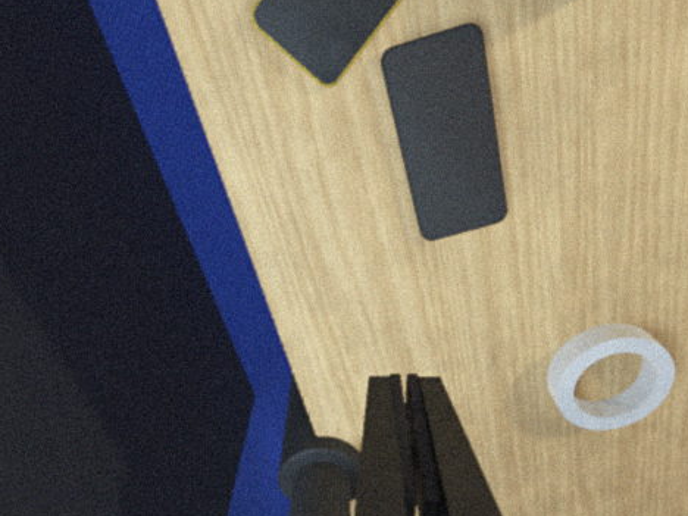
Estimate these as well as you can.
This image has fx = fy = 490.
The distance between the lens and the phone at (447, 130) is 35.9 centimeters.
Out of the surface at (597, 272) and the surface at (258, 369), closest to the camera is the surface at (597, 272).
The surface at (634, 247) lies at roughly 40.7 centimeters from the camera.
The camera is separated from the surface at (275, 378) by 133.4 centimeters.
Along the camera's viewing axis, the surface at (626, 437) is 49.3 centimeters out.
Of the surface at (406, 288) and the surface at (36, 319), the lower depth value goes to the surface at (406, 288).
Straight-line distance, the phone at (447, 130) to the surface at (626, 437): 38.1 centimeters.
